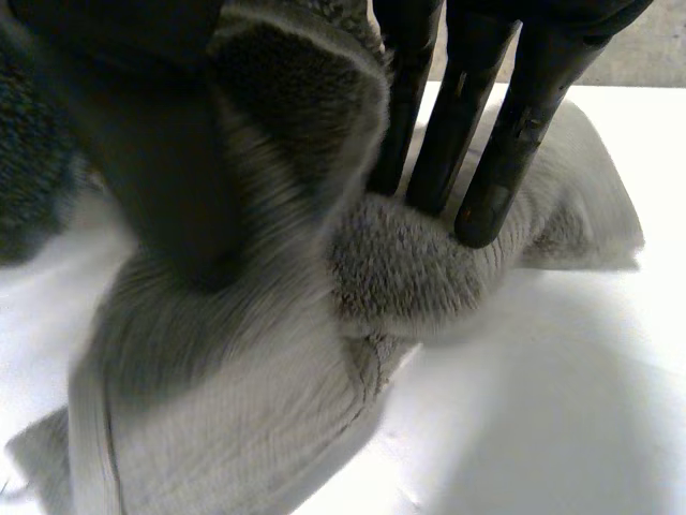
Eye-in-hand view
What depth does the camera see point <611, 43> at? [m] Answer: Approx. 0.529 m.
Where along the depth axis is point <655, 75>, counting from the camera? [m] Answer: Approx. 0.513 m.
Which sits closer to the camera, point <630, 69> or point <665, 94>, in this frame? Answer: Point <665, 94>.
